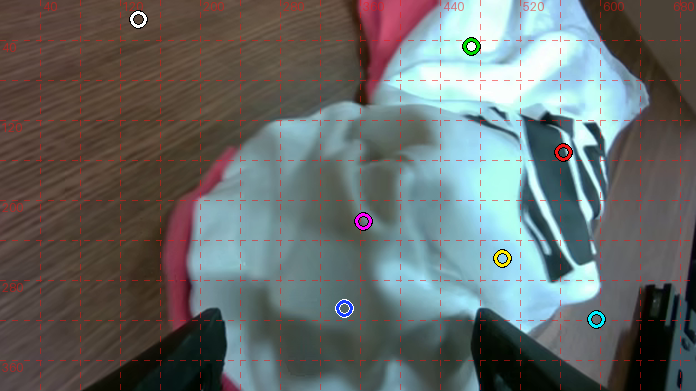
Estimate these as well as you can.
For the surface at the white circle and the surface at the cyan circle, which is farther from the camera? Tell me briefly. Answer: The surface at the cyan circle, by depth.
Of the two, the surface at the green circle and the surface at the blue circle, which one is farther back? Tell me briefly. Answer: The surface at the green circle lies farther out.
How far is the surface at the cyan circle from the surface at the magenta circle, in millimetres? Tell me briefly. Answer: I'd say 298 mm.
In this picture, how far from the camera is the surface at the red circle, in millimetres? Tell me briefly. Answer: The depth is 188 mm.
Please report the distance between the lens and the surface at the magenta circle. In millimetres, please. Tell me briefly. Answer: Approximately 106 mm.
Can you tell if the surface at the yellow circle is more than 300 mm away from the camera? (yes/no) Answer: no
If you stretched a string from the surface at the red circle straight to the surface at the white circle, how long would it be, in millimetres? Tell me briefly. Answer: Looks like 235 mm.
